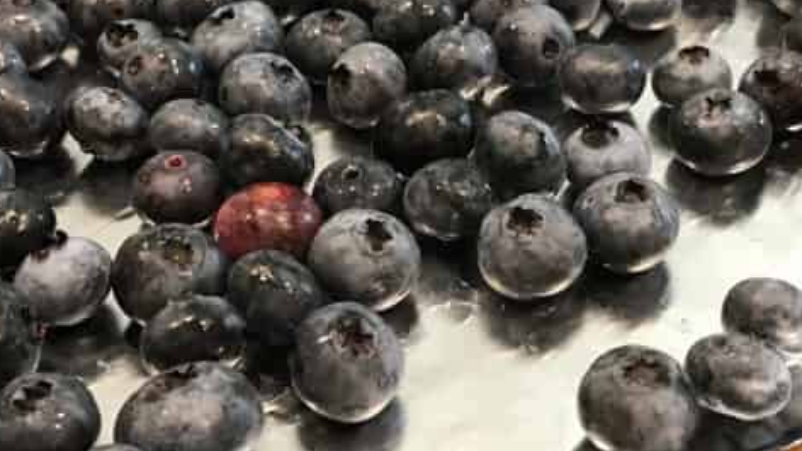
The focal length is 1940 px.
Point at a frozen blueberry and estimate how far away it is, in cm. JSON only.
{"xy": [191, 416], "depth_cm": 21.1}
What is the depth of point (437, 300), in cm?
24.2
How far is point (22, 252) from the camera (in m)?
0.24
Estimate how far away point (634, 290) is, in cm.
24.3
